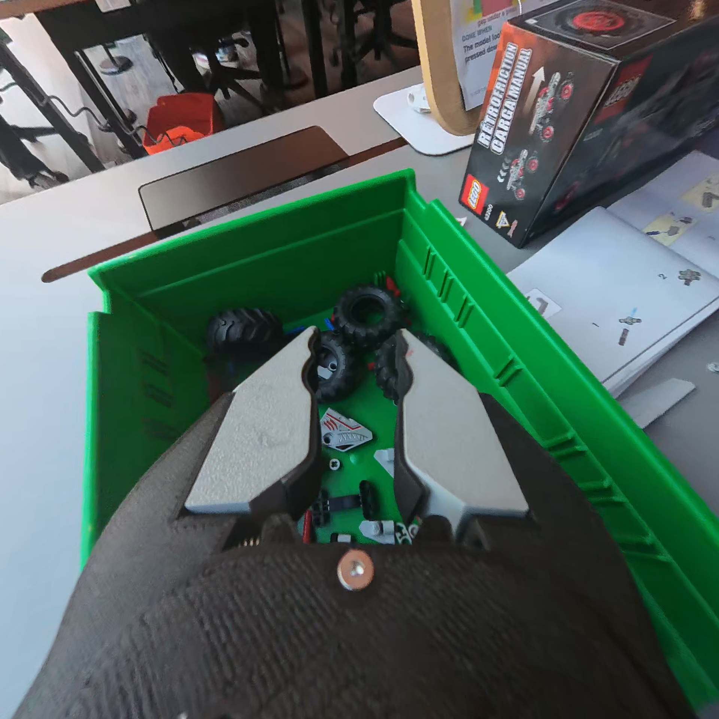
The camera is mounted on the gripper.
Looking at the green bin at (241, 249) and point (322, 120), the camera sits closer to the green bin at (241, 249).
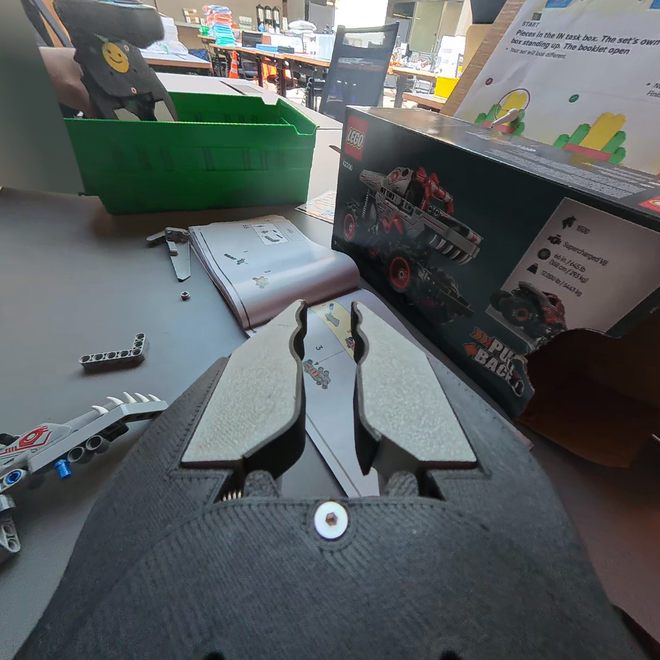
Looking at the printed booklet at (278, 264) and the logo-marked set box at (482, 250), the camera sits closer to the logo-marked set box.
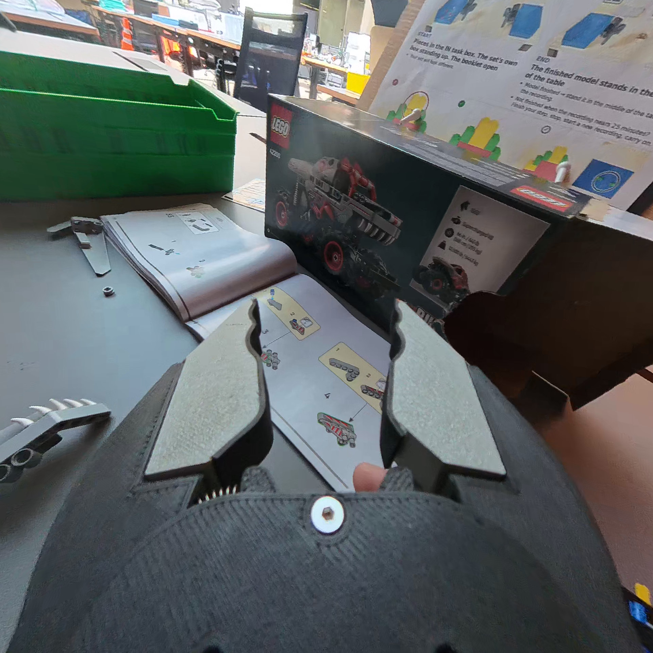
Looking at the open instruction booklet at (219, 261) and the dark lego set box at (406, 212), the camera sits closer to the dark lego set box.
